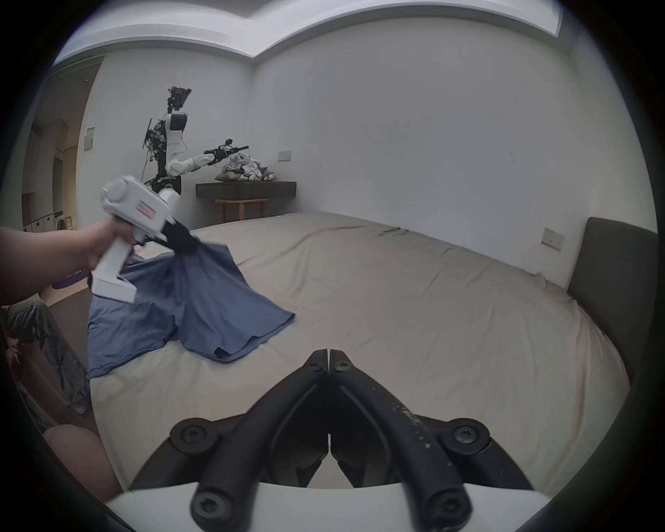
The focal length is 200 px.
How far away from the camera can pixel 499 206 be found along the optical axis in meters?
0.85

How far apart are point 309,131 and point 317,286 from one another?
151.8 cm

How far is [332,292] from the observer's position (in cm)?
45.7

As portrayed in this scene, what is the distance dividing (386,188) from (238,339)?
125.5cm

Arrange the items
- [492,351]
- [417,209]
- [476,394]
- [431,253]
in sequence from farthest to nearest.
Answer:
[417,209] > [431,253] > [492,351] > [476,394]

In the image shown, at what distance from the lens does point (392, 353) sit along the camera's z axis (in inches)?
11.58

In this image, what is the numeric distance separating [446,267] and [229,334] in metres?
0.74

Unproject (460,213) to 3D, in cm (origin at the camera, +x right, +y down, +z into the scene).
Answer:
(77.8, -32.1, 100.4)

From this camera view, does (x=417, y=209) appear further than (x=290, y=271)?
Yes

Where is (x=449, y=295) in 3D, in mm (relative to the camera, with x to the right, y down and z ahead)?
(330, 82, 489)

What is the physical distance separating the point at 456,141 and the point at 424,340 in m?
1.19

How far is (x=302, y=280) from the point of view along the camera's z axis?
1.617 feet

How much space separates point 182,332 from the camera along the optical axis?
10.03 inches

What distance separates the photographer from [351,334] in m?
0.33

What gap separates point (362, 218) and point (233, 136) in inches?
71.96

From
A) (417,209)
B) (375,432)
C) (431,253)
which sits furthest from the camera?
(417,209)

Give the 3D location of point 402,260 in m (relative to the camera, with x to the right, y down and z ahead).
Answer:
(0.259, -0.020, 0.698)

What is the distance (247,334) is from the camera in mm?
291

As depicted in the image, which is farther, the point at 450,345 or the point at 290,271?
the point at 290,271

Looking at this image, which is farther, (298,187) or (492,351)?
(298,187)

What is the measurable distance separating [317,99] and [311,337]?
1793 millimetres

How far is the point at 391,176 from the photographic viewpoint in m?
1.18

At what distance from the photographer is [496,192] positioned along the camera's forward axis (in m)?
0.84
